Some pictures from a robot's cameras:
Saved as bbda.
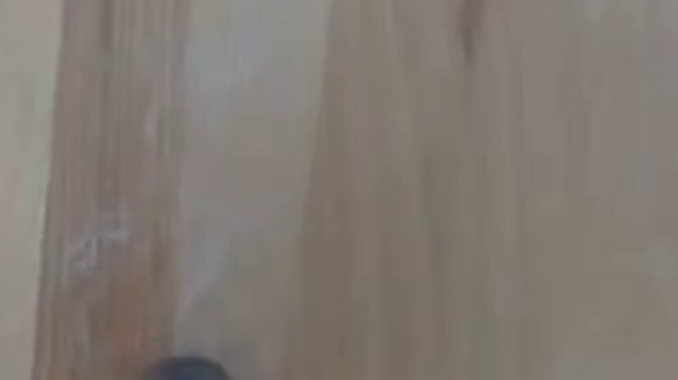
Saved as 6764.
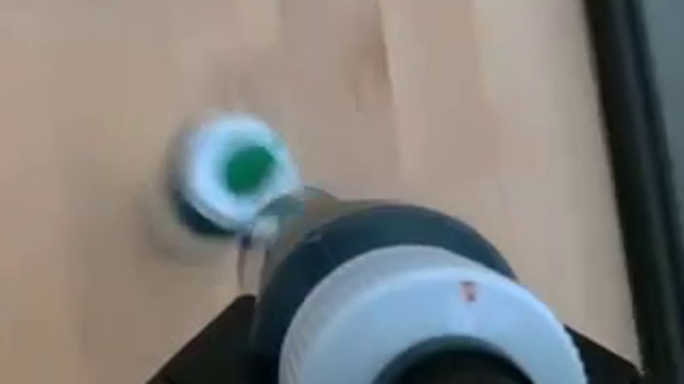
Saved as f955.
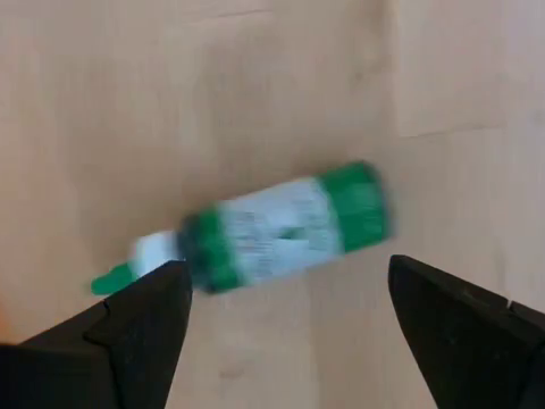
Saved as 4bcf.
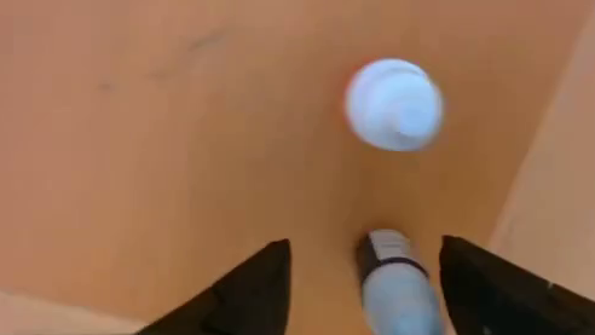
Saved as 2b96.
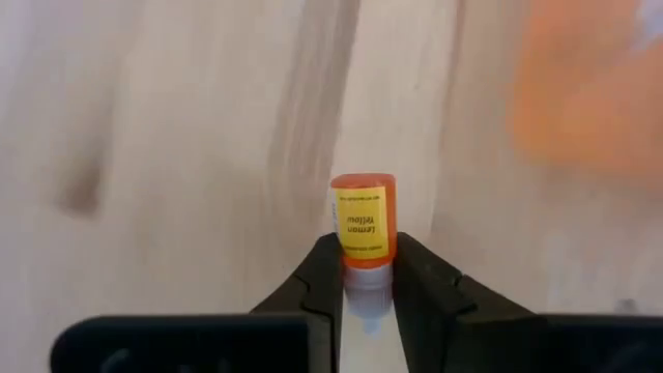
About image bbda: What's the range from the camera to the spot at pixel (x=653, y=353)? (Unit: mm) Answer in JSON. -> {"result_mm": 163}
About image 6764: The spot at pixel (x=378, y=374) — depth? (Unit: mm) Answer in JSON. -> {"result_mm": 67}
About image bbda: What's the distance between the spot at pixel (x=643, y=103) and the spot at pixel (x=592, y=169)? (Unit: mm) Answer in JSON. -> {"result_mm": 14}
